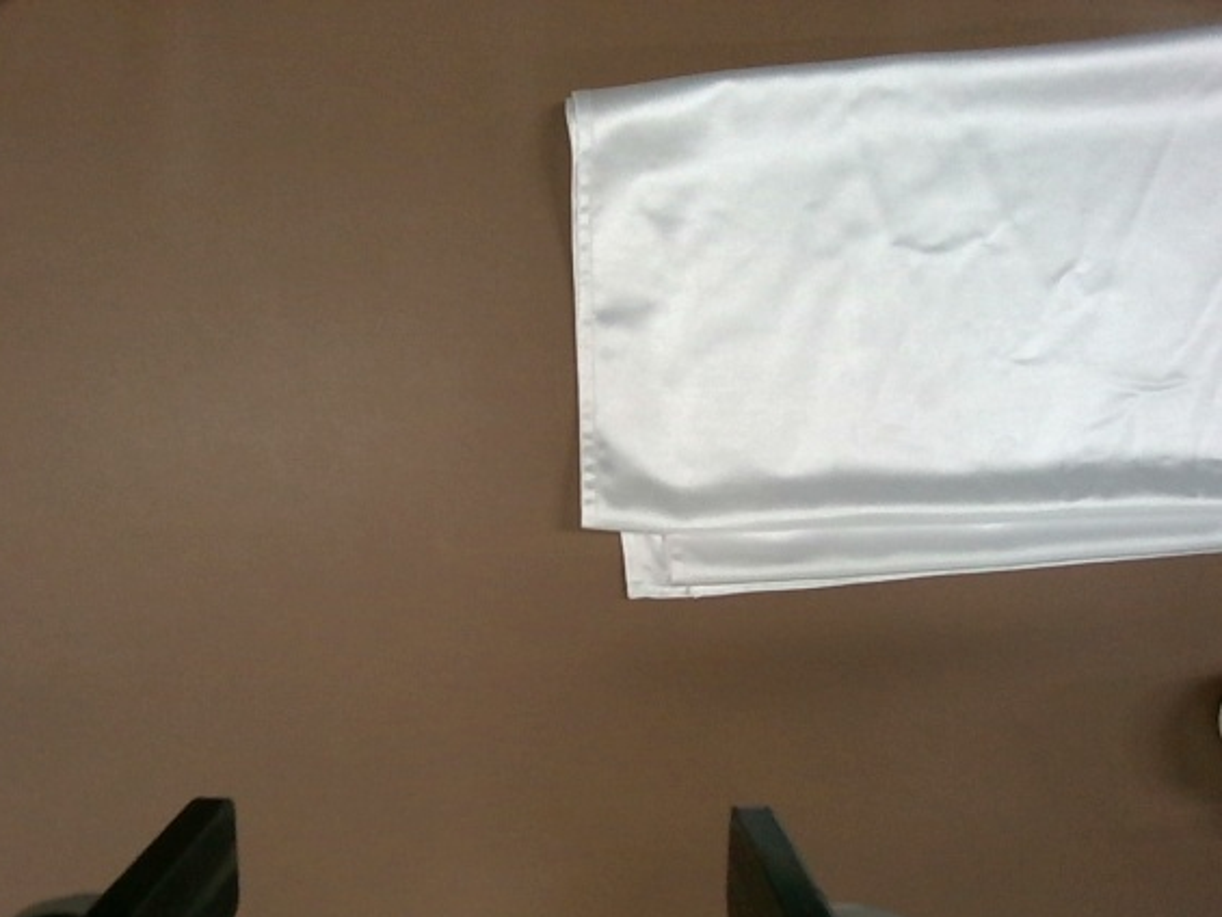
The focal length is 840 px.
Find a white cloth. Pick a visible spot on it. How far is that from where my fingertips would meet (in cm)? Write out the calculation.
Where the fingertips would meet: pixel (484, 845), depth ≈ 16.4 cm
White cloth: pixel (902, 297), depth ≈ 59.0 cm
Ahead = object depth - fingertip depth = 59.0 - 16.4 = 42.6 cm
Right of the fingertips ≈ 27.0 cm
Down from the fingertips ≈ -22.6 cm
Straight-line distance = √(ahead² + right² + down²) = √(42.6² + 27.0² + (-22.6)²) = 55.3 cm
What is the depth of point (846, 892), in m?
0.62
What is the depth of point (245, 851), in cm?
63.6
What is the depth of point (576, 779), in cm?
62.4
